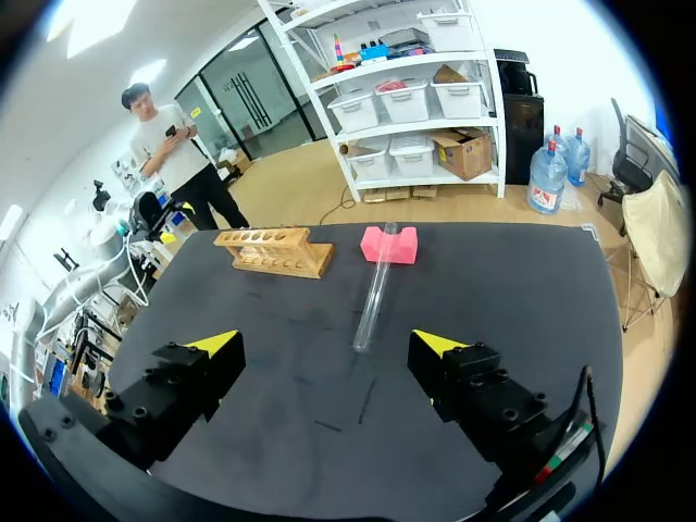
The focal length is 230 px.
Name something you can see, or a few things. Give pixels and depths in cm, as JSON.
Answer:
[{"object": "table", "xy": [523, 283], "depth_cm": 23.7}]

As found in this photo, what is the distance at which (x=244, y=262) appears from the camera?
47.7cm

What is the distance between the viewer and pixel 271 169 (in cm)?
331.1

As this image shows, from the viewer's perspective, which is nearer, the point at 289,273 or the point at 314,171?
the point at 289,273

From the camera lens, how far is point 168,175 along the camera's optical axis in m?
1.18

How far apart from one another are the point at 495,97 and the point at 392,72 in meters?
0.81

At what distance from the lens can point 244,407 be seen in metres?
0.27

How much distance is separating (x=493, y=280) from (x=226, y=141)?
513.4cm

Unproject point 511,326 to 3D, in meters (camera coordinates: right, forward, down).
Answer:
(0.222, 0.211, 0.092)

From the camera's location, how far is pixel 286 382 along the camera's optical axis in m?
0.28

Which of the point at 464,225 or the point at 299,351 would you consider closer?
the point at 299,351

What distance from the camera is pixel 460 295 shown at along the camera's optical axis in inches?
10.72

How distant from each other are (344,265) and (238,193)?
10.794 ft

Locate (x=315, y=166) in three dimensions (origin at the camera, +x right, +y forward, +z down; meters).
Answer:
(-0.209, 2.667, -1.053)

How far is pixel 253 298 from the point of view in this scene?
413 millimetres

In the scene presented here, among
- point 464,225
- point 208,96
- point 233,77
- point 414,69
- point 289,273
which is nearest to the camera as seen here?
point 464,225

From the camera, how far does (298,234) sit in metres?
0.34

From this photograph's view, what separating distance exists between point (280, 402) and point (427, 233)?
34.8 centimetres
